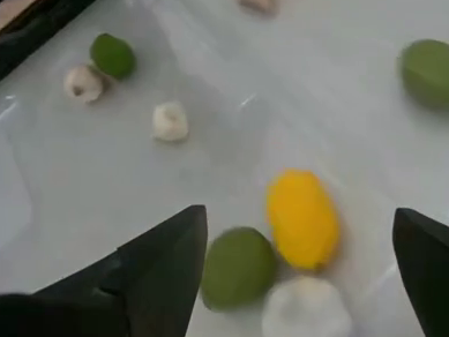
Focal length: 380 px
From the camera's viewpoint, is the gripper to the left of the garlic bulb?
[A] Yes [B] No
[A] Yes
In the image, going from the orange fruit at <300, 219> to the garlic bulb, is the direction up or down?
[A] down [B] up
[A] down
